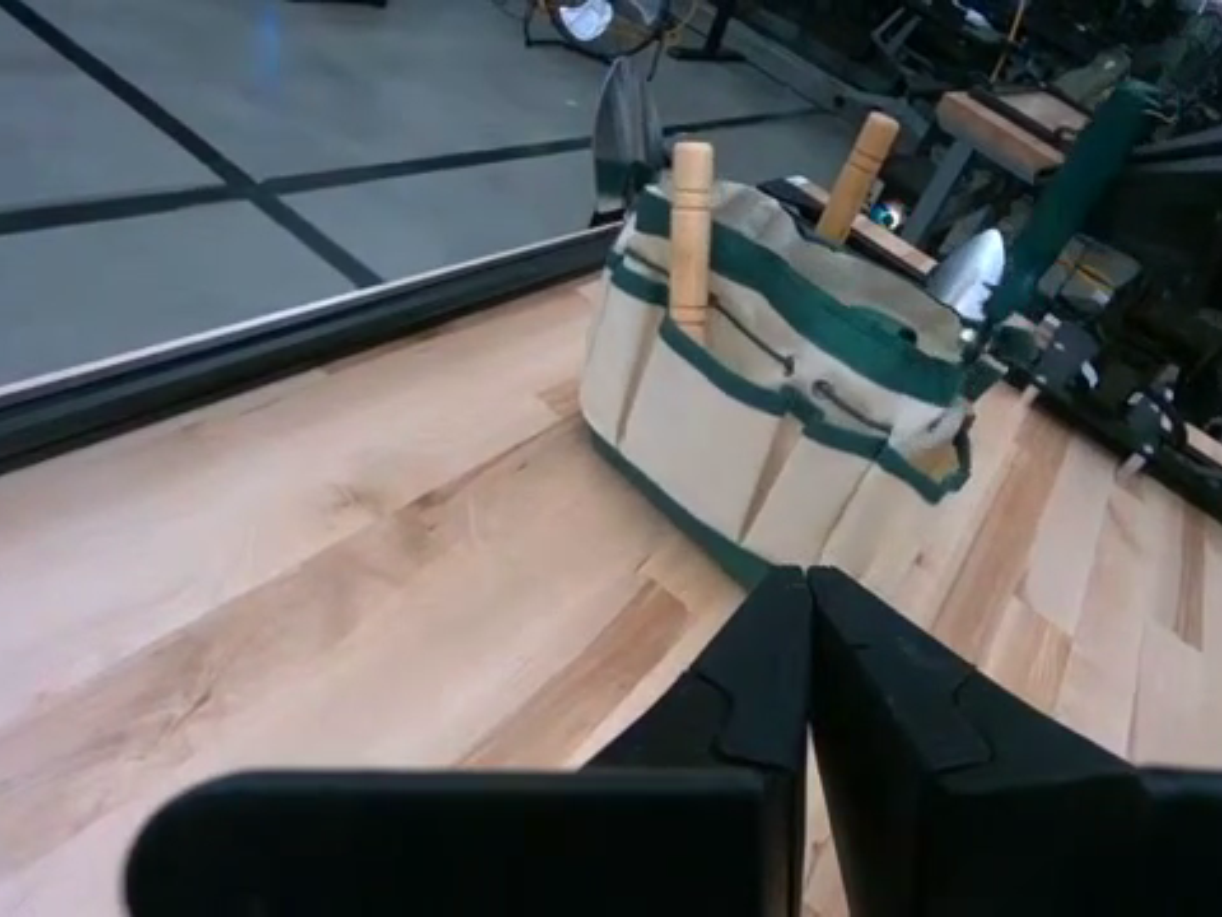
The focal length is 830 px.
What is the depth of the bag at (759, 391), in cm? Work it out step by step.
Actual size ≈ 19.4 cm
Endpoints: (605, 298), (941, 501)
Size in pixels = √((941 - 605)² + (501 - 298)²) = 393 px
Distance = focal length × actual size / size in pixels = 830 × 19.4 / 393 = 41.0 cm
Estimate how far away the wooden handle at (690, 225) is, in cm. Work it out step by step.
Actual size ≈ 8.3 cm
Endpoints: (688, 332), (693, 143)
Size in pixels = √((693 - 688)² + (332 - 143)²) = 189 px
Distance = focal length × actual size / size in pixels = 830 × 8.3 / 189 = 36.4 cm
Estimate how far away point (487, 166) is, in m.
2.90
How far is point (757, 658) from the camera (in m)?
0.08
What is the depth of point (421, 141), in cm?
275.6
